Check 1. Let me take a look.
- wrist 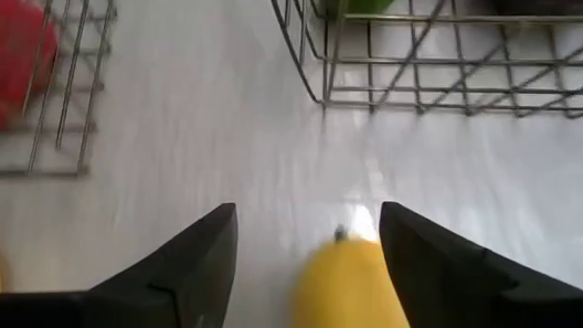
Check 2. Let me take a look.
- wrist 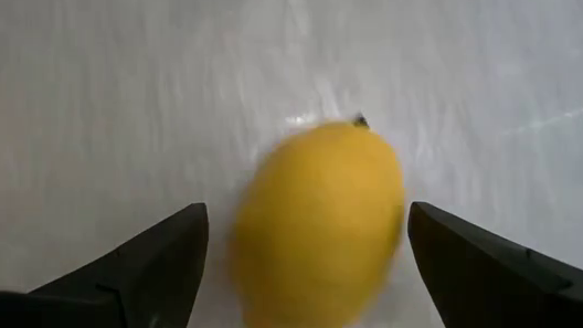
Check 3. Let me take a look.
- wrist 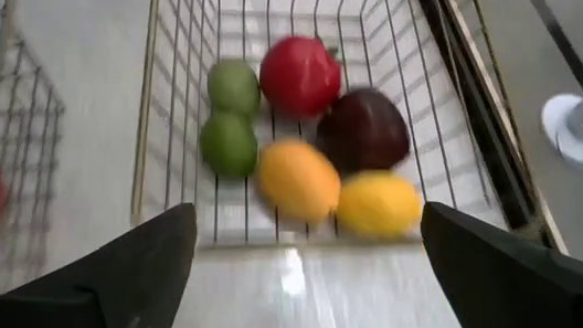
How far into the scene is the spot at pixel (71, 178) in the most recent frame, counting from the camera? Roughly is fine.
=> 290 mm
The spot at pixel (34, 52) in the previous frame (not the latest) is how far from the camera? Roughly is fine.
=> 141 mm
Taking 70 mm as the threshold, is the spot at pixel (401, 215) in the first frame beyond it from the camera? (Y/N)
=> Y
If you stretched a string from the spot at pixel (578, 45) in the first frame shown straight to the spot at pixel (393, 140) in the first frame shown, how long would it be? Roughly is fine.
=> 125 mm
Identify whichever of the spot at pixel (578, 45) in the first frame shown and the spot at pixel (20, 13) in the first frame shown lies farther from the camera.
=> the spot at pixel (578, 45) in the first frame shown
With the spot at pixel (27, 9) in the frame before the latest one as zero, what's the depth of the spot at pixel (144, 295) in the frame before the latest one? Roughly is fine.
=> -78 mm
